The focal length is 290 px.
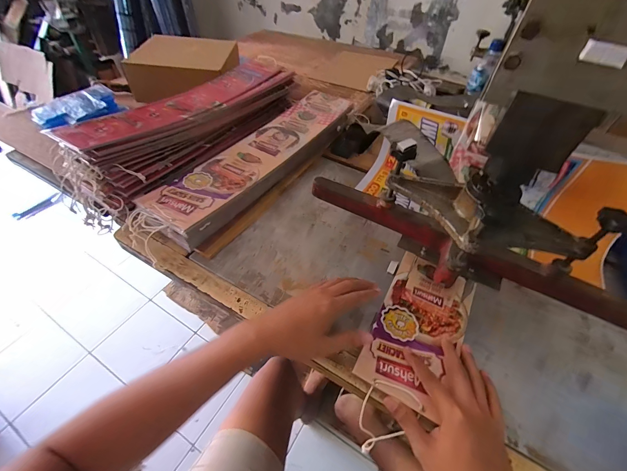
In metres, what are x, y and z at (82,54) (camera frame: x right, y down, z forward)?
(-1.634, -1.274, 2.034)

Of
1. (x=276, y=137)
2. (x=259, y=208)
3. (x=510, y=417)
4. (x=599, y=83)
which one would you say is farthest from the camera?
(x=276, y=137)

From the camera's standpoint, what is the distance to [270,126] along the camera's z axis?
701 mm

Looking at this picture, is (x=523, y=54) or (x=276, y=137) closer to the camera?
(x=523, y=54)

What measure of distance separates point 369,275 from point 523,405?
0.859 feet

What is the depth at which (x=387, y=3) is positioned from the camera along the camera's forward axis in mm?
1499

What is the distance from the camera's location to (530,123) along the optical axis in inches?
11.12

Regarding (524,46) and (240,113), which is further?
(240,113)

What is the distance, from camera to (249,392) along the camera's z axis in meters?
0.660

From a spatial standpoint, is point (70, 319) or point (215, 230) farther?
point (70, 319)

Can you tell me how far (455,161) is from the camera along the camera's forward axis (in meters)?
0.557

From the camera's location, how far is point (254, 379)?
0.686 meters

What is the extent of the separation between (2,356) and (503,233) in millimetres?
1904

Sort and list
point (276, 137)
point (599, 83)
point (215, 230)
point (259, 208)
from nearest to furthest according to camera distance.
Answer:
point (599, 83) < point (215, 230) < point (259, 208) < point (276, 137)

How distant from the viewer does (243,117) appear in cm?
71.5

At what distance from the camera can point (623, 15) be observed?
0.678 feet

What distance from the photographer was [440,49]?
4.863 ft

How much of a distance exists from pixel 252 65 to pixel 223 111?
0.772 ft

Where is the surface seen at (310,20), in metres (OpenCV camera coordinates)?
(-0.017, -1.292, 1.748)

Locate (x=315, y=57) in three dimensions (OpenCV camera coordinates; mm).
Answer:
(9, -759, 1237)

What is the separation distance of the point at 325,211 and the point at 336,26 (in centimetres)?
160.2

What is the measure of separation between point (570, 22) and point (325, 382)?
3.919 feet

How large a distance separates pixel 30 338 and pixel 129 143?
4.660 ft
